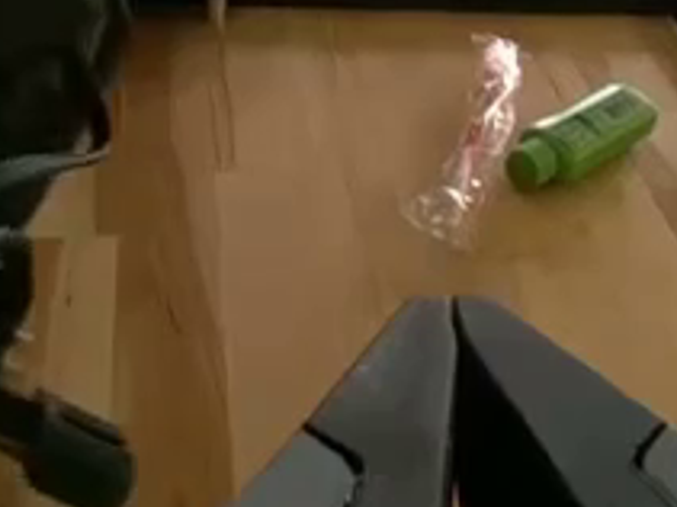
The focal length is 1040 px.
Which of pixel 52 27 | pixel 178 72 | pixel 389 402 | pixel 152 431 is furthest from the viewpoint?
pixel 178 72

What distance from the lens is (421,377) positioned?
85 millimetres

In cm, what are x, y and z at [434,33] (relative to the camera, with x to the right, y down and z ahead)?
(6.1, -13.9, 64.3)

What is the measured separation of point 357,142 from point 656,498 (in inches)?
19.14

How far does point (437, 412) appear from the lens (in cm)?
7.8

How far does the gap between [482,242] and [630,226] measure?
7.9 cm

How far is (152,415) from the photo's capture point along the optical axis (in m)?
0.397

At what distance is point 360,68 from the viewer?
1.982 feet

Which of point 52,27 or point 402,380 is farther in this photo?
point 52,27

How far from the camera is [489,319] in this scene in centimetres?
9.8

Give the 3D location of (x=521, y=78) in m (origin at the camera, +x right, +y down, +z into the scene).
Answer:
(0.110, -0.105, 0.612)

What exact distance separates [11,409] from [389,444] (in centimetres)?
24.8

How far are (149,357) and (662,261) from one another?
0.245 metres

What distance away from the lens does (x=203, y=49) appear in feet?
1.975

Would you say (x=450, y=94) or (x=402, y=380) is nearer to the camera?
(x=402, y=380)

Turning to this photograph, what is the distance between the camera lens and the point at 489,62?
0.608 meters

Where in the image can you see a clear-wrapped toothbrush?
(473, 146)

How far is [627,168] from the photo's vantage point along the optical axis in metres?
0.552
